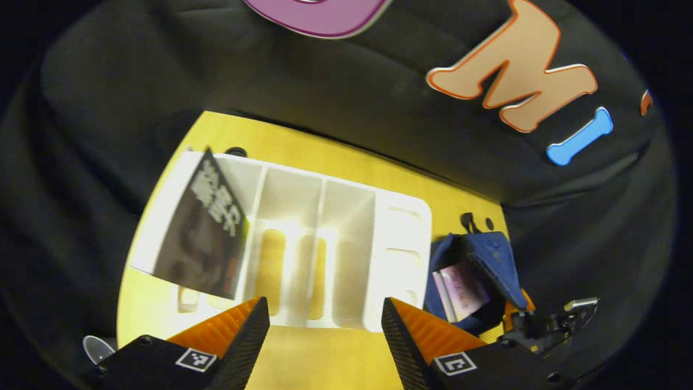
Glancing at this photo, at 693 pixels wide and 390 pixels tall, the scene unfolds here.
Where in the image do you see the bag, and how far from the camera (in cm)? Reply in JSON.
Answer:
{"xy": [496, 260], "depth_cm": 44.4}

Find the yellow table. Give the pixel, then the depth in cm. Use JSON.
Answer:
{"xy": [301, 373], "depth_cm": 30.9}

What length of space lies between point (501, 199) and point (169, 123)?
115.3 centimetres

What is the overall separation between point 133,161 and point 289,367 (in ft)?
2.135

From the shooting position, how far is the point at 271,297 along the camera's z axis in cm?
37.1

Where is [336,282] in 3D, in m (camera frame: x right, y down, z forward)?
(-0.018, 0.189, 0.419)

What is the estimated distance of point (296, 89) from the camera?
409 mm

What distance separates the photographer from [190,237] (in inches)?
7.94

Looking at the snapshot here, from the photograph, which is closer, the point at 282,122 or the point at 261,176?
the point at 261,176

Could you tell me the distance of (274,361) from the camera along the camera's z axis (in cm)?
30.5

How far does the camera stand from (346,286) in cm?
36.2

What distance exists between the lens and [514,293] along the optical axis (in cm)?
37.8

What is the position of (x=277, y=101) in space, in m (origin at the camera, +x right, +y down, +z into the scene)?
(-0.146, -0.232, 0.454)

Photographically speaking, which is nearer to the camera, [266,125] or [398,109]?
[398,109]

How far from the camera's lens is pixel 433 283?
0.500m

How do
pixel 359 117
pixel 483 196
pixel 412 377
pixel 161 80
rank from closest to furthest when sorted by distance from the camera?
pixel 412 377 → pixel 161 80 → pixel 359 117 → pixel 483 196

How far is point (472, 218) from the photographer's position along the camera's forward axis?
2.292ft

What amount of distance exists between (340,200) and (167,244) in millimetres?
259

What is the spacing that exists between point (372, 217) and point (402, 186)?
0.347 metres
